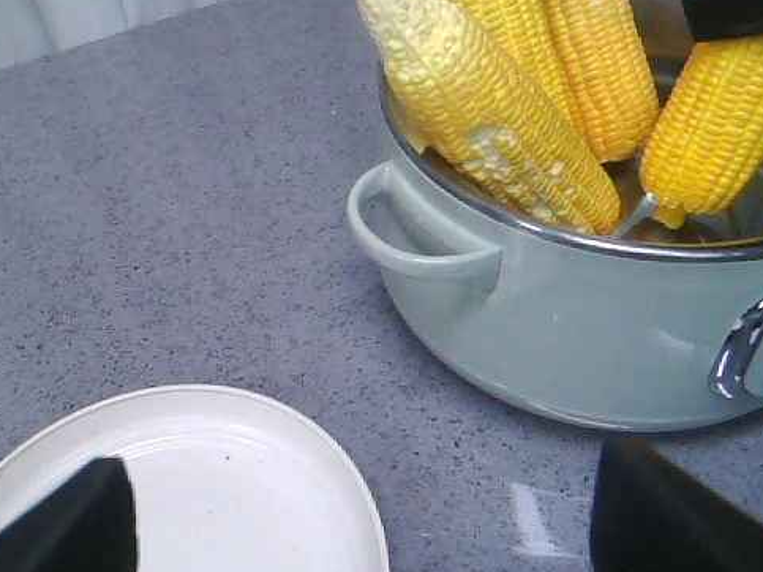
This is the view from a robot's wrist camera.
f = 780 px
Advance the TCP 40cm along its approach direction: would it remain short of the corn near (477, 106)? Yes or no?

No

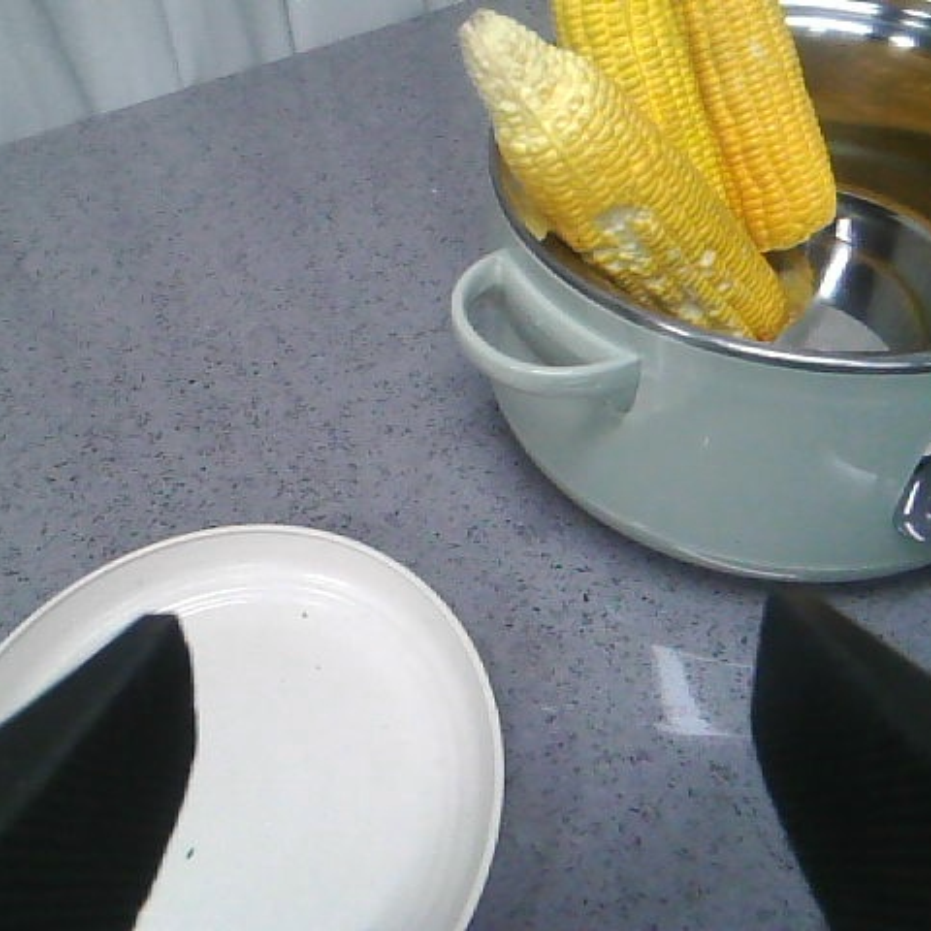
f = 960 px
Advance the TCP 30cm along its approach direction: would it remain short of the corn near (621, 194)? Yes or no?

No

